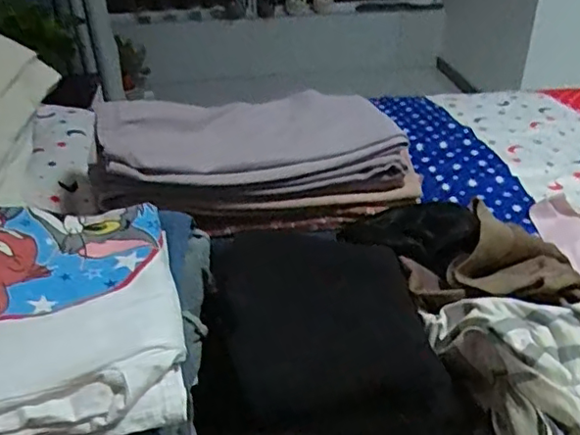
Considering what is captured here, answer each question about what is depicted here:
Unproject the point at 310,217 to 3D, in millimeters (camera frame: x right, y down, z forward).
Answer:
(31, 1, 909)

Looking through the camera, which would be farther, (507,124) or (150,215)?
(507,124)

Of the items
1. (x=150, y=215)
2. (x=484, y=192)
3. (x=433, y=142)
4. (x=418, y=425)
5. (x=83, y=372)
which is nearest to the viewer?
(x=83, y=372)

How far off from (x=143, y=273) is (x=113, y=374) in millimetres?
143

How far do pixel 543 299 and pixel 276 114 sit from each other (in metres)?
0.51

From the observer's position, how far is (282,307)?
0.64 meters

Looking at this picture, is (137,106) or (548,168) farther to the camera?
(548,168)

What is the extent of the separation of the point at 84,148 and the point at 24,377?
0.67 meters

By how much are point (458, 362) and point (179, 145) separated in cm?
51.3

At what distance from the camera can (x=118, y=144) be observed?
88.0 cm

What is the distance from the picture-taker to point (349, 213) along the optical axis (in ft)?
2.99

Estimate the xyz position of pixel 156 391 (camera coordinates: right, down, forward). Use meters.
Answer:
(-0.122, 0.159, 0.545)

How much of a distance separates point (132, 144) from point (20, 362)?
428 mm

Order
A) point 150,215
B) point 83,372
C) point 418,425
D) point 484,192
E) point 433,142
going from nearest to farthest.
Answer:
point 83,372
point 418,425
point 150,215
point 484,192
point 433,142

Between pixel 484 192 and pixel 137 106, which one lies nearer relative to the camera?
pixel 137 106

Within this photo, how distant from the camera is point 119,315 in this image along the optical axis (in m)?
0.59

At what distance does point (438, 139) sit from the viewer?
124.4 centimetres

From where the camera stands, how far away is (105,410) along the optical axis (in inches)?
20.25

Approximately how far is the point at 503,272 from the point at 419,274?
108mm

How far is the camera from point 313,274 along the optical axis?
26.66 inches

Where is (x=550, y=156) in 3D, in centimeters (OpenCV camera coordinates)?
(52.4, -12.3, 120.0)

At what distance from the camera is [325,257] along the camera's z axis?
719 millimetres

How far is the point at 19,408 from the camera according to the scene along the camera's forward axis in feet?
1.63
